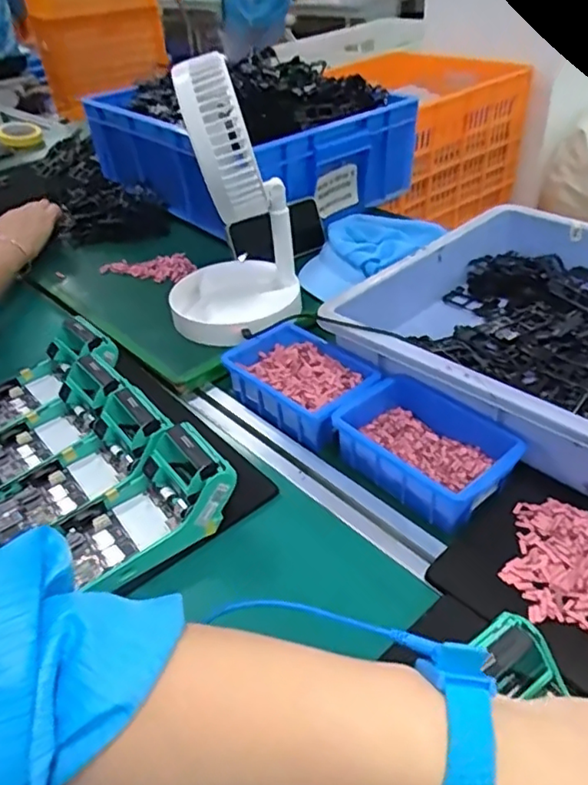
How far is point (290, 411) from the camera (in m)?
0.607
